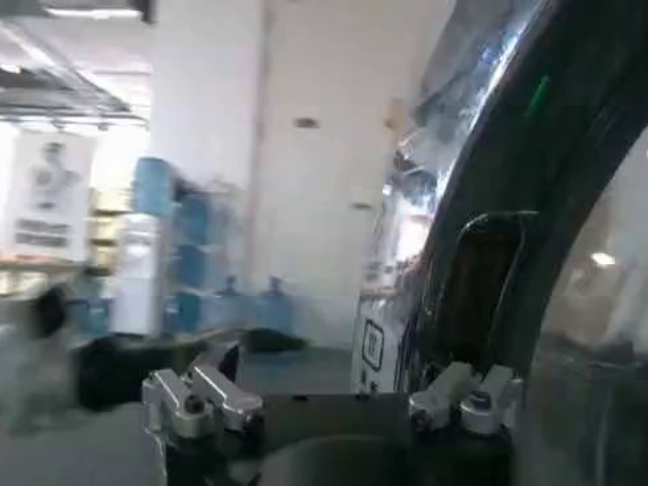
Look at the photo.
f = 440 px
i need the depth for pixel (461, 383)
approximately 15.1 centimeters

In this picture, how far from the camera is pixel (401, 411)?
approximately 14.8 centimeters

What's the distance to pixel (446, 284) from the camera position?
approximately 20.6 centimeters

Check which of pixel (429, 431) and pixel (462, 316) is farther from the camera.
pixel (462, 316)

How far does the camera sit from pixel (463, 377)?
approximately 15.4 centimeters

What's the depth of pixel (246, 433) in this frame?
approximately 13.3 centimeters

